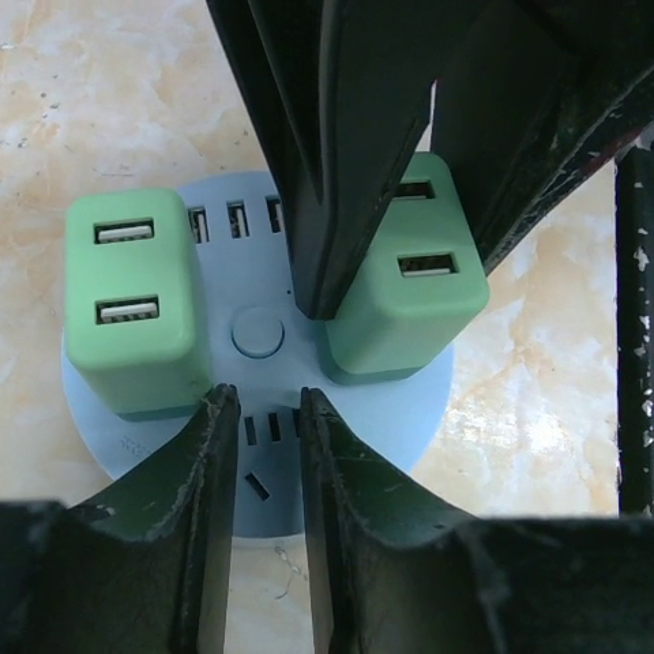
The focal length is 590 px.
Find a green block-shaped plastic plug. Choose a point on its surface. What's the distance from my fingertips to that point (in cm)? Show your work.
Where the fingertips would meet: pixel (268, 403), depth ~ 14.9 cm
Green block-shaped plastic plug: pixel (136, 316), depth ~ 11.5 cm
Forward = object depth - fingertip depth = 11.5 - 14.9 = -3.4 cm
Right of the fingertips ~ -2.6 cm
Down from the fingertips ~ -2.1 cm
Total distance = sqrt(forward**2 + right**2 + down**2) = sqrt((-3.4)**2 + (-2.6)**2 + (-2.1)**2) = 4.8 cm
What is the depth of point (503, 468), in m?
0.178
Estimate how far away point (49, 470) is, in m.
0.176
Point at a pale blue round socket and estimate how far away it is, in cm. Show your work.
Location: (256, 330)
Opposite edges: (232, 333), (284, 333)
Size in the image = 284 - 232 = 52 px
Real size ~ 1.4 cm
Distance from the camera = focal length * real size / size in the image = 590 * 1.4 / 52 = 15.9 cm
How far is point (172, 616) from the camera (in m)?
0.074
